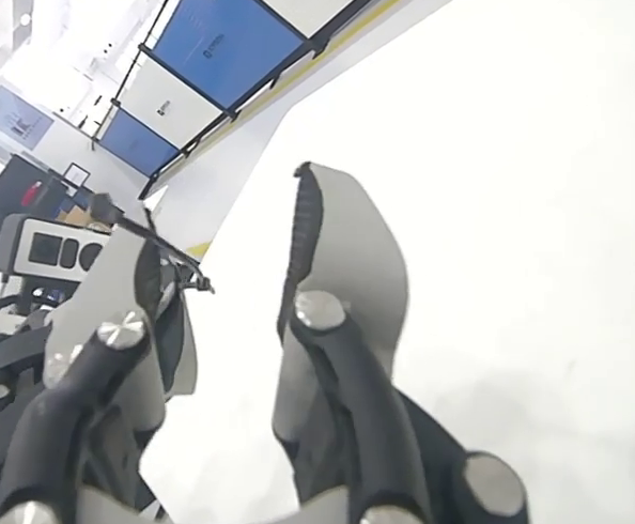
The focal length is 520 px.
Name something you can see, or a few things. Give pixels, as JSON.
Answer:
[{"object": "held zip tie", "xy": [163, 249]}]

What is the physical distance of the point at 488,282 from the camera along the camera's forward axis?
0.999 feet

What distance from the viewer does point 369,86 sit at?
1.920 feet

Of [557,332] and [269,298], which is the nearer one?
[557,332]

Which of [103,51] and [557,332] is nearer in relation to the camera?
[557,332]

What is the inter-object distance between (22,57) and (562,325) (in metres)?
7.431

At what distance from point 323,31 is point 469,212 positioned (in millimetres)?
3188

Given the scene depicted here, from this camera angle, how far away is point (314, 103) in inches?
27.90

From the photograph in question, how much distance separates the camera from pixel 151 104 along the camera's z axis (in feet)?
14.509

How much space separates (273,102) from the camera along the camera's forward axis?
343.9 centimetres

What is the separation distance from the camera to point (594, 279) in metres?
0.259

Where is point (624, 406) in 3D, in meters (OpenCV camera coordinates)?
(0.116, 0.054, 0.221)

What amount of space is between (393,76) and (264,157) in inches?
10.57

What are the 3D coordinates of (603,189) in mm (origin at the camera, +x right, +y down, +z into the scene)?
(146, -41, 281)

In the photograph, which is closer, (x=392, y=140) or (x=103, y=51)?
(x=392, y=140)

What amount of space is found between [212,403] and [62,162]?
5.578 meters

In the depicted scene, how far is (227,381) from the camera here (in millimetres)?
474

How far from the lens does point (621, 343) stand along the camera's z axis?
234mm
